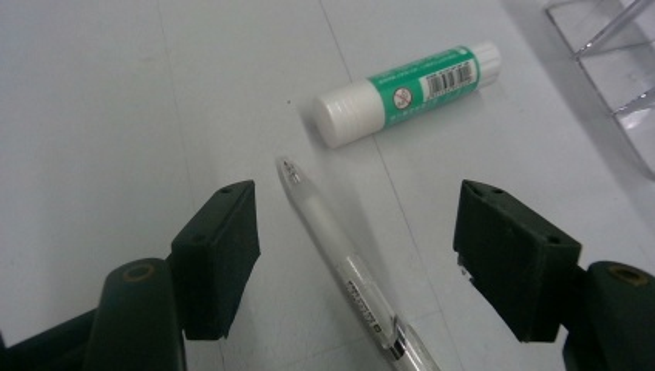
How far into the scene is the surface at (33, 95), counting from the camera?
About 0.164 m
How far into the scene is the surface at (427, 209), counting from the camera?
About 0.162 m
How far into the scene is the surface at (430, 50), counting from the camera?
About 0.196 m
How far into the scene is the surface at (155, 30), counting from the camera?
About 0.184 m
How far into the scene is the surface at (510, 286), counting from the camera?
About 0.076 m
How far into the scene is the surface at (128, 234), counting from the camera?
About 0.146 m
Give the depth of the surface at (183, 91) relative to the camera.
About 0.172 m
